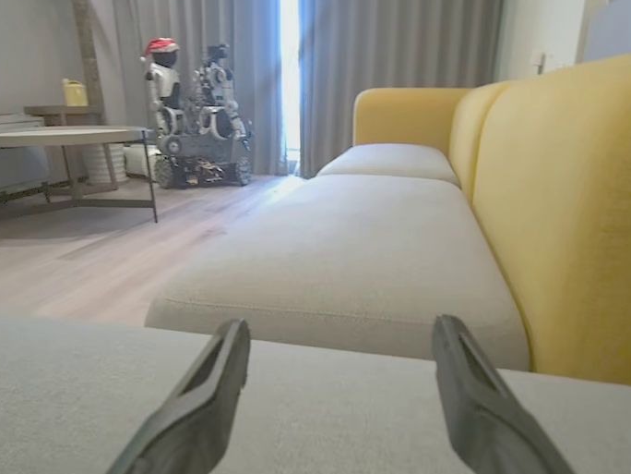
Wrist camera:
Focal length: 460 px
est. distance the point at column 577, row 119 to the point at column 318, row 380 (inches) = 18.9
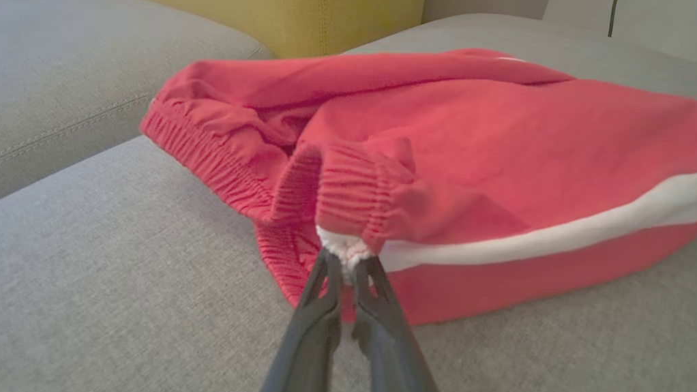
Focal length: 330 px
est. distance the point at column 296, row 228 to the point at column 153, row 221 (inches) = 3.4
